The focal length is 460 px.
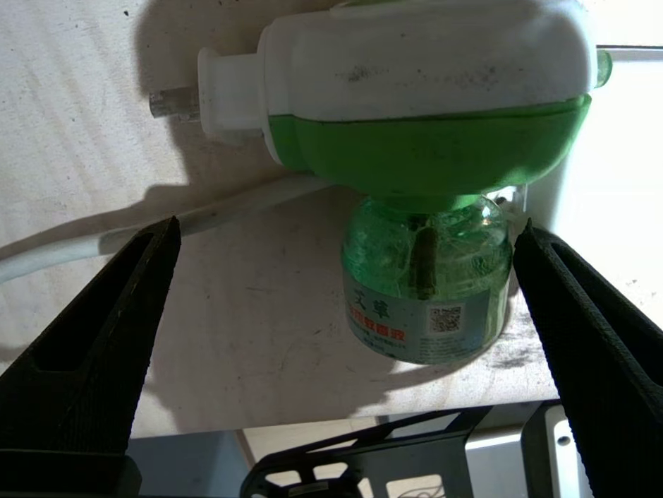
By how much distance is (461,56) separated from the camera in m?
0.085

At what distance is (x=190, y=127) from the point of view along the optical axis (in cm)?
14.1

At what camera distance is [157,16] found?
0.420ft

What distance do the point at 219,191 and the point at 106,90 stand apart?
4.5 cm

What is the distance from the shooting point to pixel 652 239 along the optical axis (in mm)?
154

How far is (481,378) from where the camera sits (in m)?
0.187

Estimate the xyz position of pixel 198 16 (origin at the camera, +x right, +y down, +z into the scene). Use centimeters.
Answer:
(-3.7, -6.5, 12.8)

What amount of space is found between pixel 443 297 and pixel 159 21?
10.9 cm

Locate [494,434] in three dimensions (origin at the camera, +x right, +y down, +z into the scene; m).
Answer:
(0.135, 0.154, 0.381)

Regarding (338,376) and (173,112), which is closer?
(173,112)

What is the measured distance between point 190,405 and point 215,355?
0.031m

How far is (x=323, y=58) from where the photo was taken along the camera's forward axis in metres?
0.091

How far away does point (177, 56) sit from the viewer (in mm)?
132

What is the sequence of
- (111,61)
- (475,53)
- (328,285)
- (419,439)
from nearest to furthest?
(475,53)
(111,61)
(328,285)
(419,439)

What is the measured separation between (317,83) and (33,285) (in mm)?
138

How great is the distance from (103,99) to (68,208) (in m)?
0.041

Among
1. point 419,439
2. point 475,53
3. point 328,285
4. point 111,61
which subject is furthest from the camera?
point 419,439

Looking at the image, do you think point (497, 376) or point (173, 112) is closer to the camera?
point (173, 112)

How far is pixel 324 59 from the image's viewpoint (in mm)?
91

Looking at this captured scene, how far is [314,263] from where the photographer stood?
0.162 metres

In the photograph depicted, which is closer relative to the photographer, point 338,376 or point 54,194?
point 54,194

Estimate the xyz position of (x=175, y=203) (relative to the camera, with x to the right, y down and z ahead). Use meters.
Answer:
(-0.052, -0.015, 0.151)

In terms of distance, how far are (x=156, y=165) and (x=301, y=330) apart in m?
0.079
